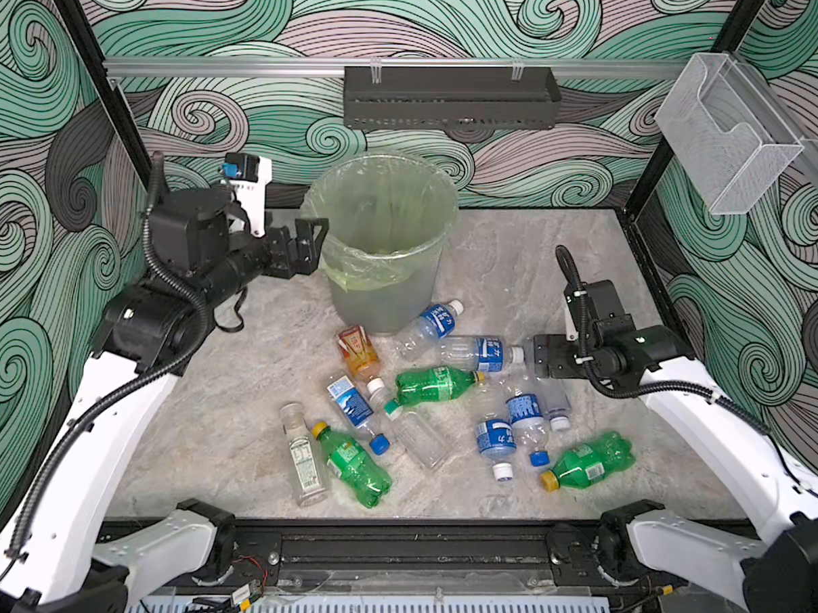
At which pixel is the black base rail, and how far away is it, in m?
(390, 555), 0.765 m
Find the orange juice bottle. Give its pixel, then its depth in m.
(353, 342), 0.934 m
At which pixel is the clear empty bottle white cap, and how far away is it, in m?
(418, 443), 0.865 m
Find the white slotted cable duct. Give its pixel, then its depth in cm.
(254, 612), 71.2 cm
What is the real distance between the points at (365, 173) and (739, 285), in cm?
73.4
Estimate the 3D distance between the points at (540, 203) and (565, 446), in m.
0.623
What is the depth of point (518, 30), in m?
0.932
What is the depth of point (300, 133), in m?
1.114
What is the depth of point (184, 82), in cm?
101.7
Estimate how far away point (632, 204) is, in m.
1.238
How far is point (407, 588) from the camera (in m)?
0.727
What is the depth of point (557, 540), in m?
0.761
